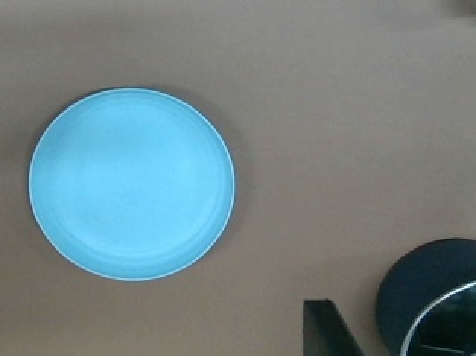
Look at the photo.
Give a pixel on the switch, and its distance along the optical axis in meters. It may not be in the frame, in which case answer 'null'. null
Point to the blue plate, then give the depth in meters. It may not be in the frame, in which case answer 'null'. [131, 183], 0.59m
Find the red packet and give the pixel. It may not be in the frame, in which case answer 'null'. null
